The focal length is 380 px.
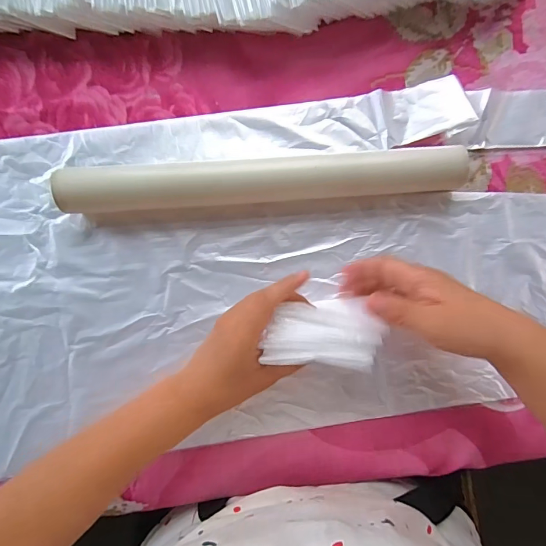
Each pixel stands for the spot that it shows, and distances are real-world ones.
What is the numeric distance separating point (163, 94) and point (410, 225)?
0.879 ft

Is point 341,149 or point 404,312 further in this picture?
point 341,149

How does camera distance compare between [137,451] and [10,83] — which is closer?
[137,451]

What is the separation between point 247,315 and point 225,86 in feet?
0.758

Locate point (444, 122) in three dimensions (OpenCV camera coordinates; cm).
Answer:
(16.0, -14.0, 34.4)

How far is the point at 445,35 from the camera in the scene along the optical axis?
0.362 metres

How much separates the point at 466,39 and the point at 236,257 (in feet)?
1.016

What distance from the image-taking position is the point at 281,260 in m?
0.362

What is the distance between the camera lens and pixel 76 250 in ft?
1.210

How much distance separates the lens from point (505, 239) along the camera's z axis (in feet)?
1.152

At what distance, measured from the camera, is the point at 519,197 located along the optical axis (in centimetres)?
35.3

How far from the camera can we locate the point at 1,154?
0.375 metres

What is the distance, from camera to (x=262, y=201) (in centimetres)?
35.7

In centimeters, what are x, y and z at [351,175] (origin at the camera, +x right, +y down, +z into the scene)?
(7.4, -9.1, 34.9)

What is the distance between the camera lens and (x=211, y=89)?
372mm

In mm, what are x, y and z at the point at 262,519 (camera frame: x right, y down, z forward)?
(-7, 166, 257)

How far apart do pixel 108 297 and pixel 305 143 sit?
9.36 inches

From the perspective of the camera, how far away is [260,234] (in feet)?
1.192

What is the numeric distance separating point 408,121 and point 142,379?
1.155ft

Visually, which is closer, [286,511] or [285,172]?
[286,511]

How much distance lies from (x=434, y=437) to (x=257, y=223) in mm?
266
